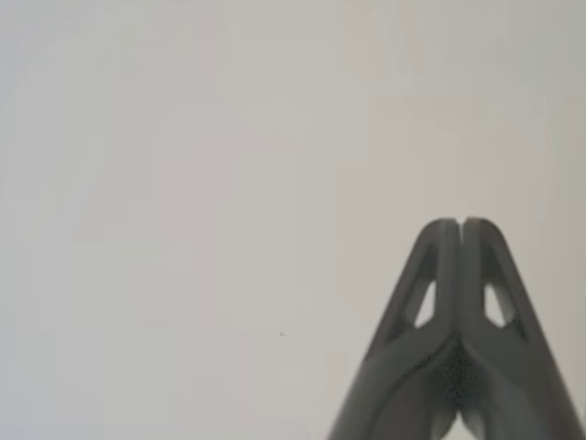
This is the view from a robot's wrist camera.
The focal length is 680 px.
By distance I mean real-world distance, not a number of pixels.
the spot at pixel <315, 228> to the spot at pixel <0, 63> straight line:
297 millimetres
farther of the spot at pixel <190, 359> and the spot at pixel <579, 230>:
The spot at pixel <190, 359>
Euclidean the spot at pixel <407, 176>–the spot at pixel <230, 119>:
163 millimetres
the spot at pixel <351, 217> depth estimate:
640 millimetres
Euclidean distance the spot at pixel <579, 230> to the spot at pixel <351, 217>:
224 millimetres
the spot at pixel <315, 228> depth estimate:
649 millimetres
